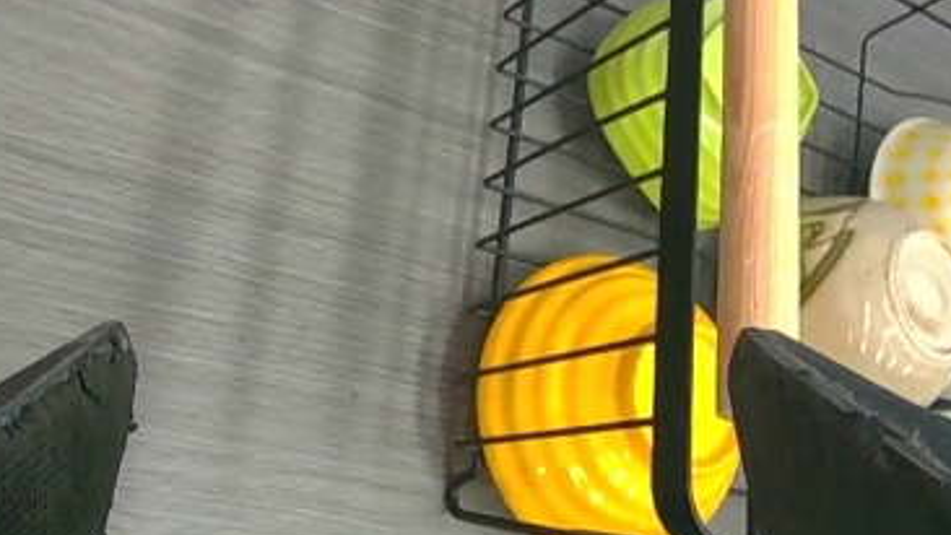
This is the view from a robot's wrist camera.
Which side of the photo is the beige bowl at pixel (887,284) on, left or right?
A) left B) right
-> B
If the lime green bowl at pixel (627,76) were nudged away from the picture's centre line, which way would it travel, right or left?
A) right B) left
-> A
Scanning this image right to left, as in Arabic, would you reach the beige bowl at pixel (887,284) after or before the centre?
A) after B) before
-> B
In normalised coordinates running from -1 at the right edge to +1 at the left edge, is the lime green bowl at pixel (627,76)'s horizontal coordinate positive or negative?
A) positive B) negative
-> B
